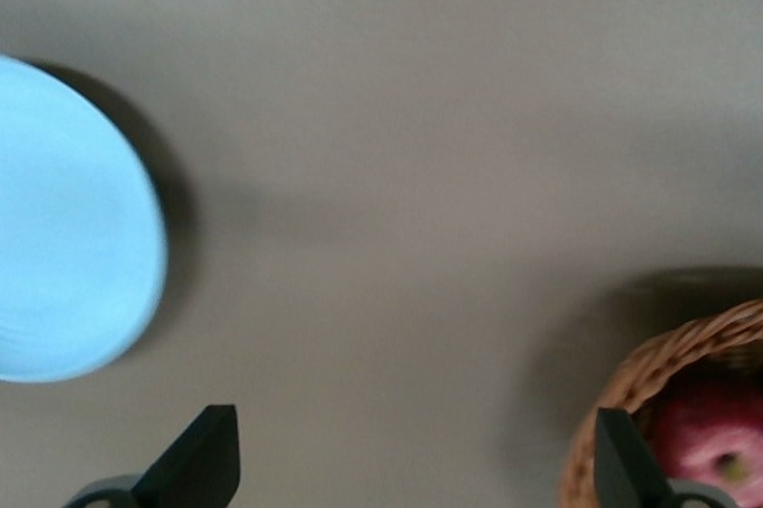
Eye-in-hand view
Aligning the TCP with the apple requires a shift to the right.
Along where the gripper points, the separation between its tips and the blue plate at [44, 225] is 20.6 cm.
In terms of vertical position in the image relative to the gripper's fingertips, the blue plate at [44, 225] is further up.
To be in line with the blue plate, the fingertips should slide 24.1 cm to the left.
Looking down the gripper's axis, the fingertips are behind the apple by 13.0 cm.
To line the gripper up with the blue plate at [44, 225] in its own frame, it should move 24.1 cm to the left and 3.7 cm up.
